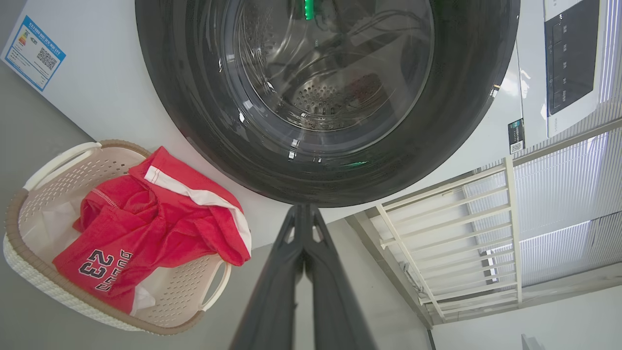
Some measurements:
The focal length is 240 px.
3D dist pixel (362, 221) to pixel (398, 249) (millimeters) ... 577
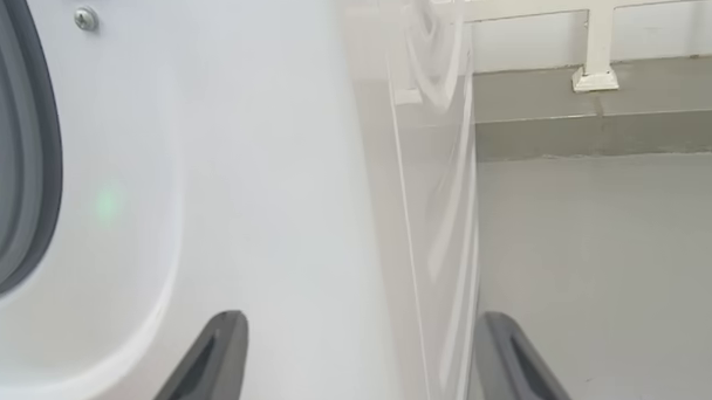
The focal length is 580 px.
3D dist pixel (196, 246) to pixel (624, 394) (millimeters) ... 511
